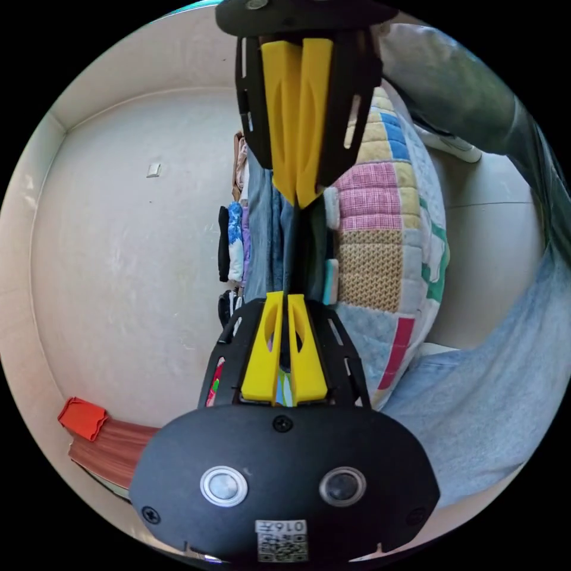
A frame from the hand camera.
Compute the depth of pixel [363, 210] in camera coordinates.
0.191 m, roughly.
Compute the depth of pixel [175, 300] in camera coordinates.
1.189 m, roughly.
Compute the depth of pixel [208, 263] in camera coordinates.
1.245 m, roughly.
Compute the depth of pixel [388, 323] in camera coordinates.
0.189 m, roughly.
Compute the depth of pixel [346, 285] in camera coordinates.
0.227 m, roughly.
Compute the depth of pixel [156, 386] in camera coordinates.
1.180 m, roughly.
